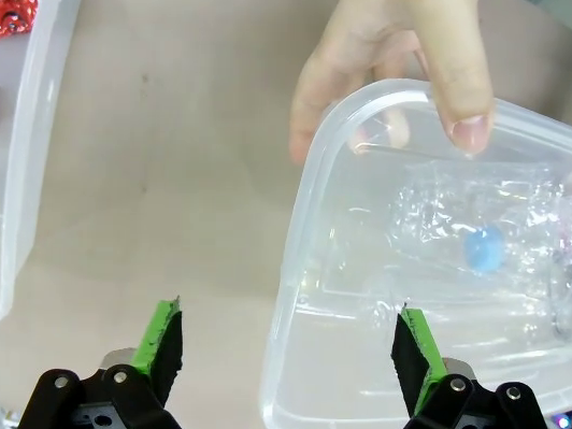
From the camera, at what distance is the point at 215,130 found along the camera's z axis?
0.311m

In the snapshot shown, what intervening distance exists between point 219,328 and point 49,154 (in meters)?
0.233

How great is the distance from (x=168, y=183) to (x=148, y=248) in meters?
0.065

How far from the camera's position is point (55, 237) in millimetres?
320

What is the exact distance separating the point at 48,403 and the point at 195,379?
33.9 cm

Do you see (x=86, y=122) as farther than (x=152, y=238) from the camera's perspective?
No

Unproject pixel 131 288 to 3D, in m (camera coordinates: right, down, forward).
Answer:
(-0.147, 0.071, 0.348)

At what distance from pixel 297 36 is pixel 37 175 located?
9.98 inches

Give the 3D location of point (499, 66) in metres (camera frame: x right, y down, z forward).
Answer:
(0.210, -0.144, 0.323)

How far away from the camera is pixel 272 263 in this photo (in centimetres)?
35.9

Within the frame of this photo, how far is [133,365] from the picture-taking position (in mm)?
106

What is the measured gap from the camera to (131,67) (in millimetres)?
282

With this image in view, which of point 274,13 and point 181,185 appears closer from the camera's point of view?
point 274,13

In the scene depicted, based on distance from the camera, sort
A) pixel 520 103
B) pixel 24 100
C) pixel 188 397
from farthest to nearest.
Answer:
pixel 188 397 > pixel 520 103 > pixel 24 100

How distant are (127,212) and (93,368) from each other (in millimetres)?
198

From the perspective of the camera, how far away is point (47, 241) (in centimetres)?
32.0

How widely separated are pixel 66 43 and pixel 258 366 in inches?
14.49

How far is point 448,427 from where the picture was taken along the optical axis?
8.5 centimetres

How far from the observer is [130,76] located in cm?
28.5

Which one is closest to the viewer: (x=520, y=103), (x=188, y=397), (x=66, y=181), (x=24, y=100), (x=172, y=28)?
(x=24, y=100)

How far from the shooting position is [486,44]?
12.35 inches

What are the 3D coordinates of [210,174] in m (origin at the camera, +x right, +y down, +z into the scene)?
(-0.064, -0.034, 0.323)
